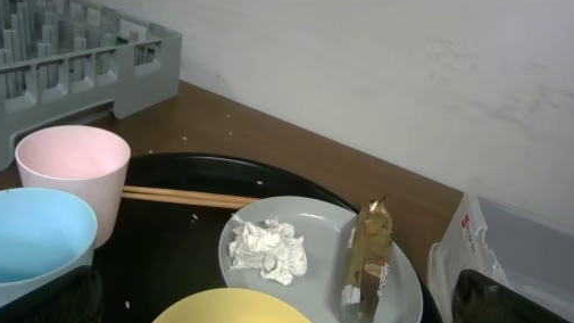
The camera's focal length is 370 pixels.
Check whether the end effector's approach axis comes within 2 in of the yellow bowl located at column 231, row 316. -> nope
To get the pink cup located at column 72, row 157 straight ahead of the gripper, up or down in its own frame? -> In the gripper's frame, pointing straight at the pink cup located at column 72, row 157 requires the gripper to move down.
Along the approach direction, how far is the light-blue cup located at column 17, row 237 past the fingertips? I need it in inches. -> It's 4.3 in.
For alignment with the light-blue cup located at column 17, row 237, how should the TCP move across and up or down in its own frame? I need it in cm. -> Go 16.0 cm left and 7.1 cm down.
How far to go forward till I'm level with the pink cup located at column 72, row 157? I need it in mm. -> 200 mm or so.
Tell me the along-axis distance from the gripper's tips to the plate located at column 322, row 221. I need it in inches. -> Looks like 10.5 in.
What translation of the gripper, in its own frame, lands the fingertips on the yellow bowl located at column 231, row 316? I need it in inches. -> It's 1.2 in left, 5.0 in down and 4.0 in forward in the gripper's frame.
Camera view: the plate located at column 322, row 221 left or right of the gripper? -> Right, no doubt.
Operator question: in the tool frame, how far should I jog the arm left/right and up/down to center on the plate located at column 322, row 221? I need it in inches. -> To center the plate located at column 322, row 221 on the tool axis, the gripper moves 2.0 in right and 6.6 in down.
